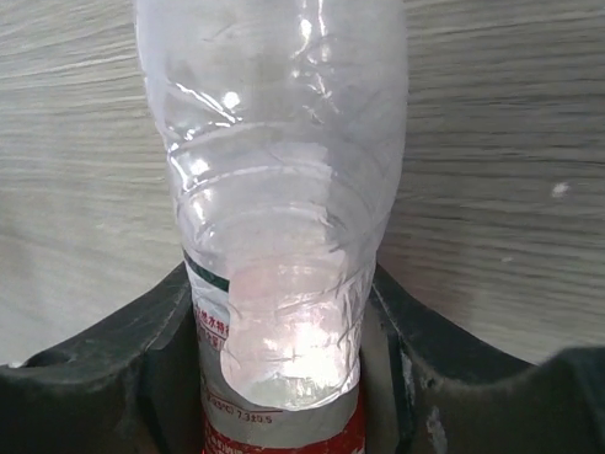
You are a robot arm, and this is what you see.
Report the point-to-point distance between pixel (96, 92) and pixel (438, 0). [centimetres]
16.3 cm or so.

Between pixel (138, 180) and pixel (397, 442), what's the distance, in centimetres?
They're about 19.3 cm apart.

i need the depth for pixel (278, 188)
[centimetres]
I'd say 9.5 cm.

